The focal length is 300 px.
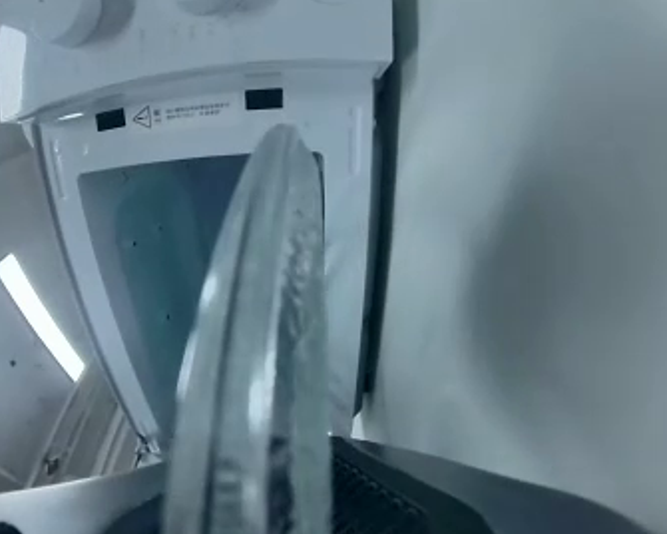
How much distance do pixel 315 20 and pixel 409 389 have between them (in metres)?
0.212

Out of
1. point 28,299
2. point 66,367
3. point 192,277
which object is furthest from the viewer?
point 66,367

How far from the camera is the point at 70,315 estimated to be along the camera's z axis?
272.7 centimetres

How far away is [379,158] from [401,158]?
0.017m

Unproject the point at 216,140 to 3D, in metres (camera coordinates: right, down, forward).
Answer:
(-0.071, -0.080, 0.172)

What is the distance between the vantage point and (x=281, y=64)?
5.57 inches

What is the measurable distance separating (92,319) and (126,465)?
3667mm

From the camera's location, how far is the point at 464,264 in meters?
0.117

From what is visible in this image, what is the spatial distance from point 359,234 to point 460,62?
0.117 meters

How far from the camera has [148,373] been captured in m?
0.251

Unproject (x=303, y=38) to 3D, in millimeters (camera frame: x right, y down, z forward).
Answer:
(-12, -113, 132)

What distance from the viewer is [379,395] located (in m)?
0.248

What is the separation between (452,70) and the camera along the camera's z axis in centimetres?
11.1

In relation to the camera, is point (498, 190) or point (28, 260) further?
point (28, 260)

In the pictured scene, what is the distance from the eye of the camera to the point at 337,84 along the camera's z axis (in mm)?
167

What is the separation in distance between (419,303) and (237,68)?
0.528 feet

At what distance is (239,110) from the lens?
168mm

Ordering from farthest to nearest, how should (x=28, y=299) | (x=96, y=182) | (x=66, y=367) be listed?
1. (x=66, y=367)
2. (x=28, y=299)
3. (x=96, y=182)

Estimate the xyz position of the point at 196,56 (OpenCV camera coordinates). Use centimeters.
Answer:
(-6.6, -10.8, 12.8)

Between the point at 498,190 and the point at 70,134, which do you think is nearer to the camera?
the point at 498,190

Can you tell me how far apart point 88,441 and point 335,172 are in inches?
147.08

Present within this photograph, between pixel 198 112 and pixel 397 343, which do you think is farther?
pixel 397 343

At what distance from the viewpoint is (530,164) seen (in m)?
0.076
